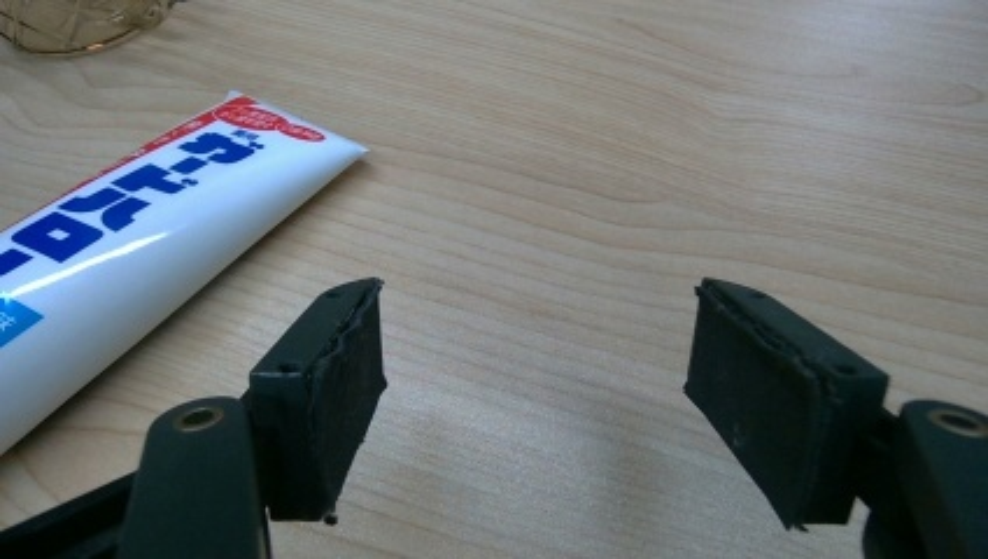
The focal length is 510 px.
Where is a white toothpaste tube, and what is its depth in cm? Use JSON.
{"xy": [110, 257], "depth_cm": 12.4}
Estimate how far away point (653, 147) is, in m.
0.177
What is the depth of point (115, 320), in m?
0.125
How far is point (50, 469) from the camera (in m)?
0.124
